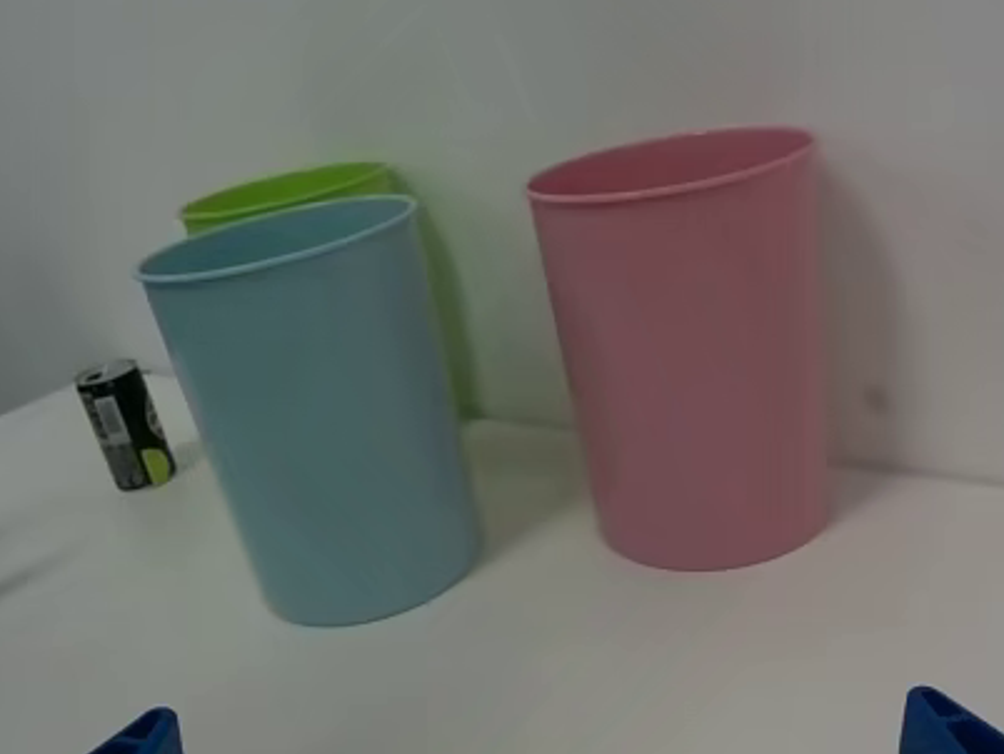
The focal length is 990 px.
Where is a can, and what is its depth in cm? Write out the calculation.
Position in the image: (121, 405)
Opposite edges: (103, 366), (148, 485)
Apparent size = √((148 − 103)² + (485 − 366)²) = 127 px
Physical size ≈ 10.6 cm
Depth = focal length × physical size ÷ apparent size = 990 × 10.6 ÷ 127 = 82.6 cm
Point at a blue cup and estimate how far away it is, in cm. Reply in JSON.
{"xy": [315, 378], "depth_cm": 50.6}
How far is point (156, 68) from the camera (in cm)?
85.5
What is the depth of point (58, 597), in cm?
67.7
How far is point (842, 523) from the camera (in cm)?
57.2
